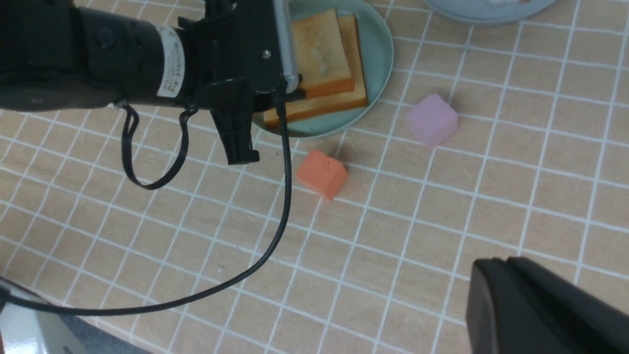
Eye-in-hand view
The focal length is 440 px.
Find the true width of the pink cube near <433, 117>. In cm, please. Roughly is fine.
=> Best guess: 4 cm.
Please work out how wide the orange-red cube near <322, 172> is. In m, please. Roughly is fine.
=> 0.05 m
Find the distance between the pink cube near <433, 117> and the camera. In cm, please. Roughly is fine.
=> The camera is 42 cm from the pink cube near <433, 117>.
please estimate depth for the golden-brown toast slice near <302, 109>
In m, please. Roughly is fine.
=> The depth is 0.48 m.
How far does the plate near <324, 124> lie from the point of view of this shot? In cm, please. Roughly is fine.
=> Maybe 49 cm.
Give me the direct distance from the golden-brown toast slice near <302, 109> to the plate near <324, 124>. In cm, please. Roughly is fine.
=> Estimated: 3 cm.
